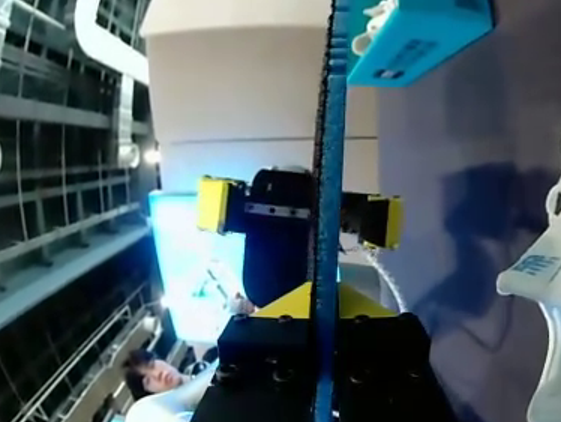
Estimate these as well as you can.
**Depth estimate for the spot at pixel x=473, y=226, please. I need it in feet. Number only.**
1.3

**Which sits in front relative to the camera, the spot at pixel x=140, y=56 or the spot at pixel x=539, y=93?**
spot at pixel x=539, y=93

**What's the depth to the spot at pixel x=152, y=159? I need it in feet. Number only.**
22.4

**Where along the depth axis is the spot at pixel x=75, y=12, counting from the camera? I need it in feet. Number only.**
11.8

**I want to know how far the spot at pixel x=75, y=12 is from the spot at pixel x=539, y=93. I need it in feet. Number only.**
19.1

